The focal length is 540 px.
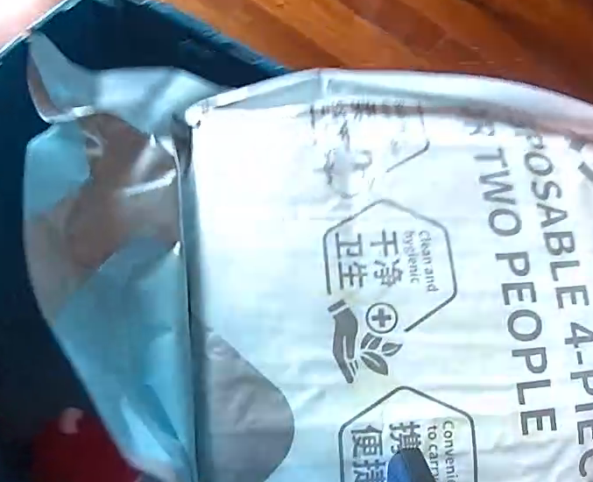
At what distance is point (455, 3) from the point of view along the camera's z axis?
96.9cm

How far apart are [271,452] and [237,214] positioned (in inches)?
2.49

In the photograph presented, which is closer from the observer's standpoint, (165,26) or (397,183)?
(397,183)

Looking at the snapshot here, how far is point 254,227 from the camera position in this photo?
0.144 meters

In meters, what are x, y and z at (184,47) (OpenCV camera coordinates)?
(-0.087, -0.156, 0.404)

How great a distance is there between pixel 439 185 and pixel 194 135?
7.2 centimetres

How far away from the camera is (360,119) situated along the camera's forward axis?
0.516 feet

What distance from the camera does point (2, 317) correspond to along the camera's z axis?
49.9 centimetres

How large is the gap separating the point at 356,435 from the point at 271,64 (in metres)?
0.325

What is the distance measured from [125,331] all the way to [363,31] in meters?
0.858

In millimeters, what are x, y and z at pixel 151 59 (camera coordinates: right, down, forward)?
(-120, -156, 426)

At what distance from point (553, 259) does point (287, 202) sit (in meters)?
0.076

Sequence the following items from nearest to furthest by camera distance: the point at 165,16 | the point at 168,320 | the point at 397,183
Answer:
the point at 168,320, the point at 397,183, the point at 165,16

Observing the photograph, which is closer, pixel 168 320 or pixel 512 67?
pixel 168 320

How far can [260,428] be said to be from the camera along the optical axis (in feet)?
0.402

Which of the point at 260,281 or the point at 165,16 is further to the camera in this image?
the point at 165,16

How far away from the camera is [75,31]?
1.353 ft

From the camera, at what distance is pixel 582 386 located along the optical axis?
0.124 m

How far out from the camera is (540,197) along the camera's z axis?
0.481 feet

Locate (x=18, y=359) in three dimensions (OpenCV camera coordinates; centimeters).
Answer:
(-28.5, 11.3, 49.0)

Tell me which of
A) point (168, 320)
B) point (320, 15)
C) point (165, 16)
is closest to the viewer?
point (168, 320)

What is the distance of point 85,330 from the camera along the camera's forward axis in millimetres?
114

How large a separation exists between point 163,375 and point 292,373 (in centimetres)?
3.1
